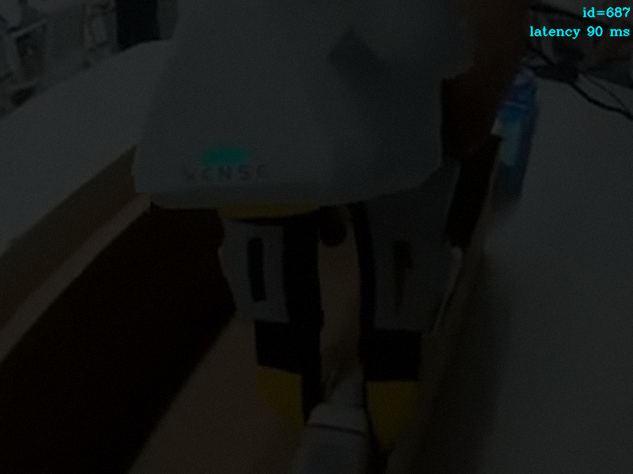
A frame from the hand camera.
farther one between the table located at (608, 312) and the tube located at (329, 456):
table
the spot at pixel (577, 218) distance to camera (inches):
13
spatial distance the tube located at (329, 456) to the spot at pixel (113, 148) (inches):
19
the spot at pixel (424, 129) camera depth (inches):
4
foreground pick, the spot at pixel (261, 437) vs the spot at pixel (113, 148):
spot at pixel (261, 437)
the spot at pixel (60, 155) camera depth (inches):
21
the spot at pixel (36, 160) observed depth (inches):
21
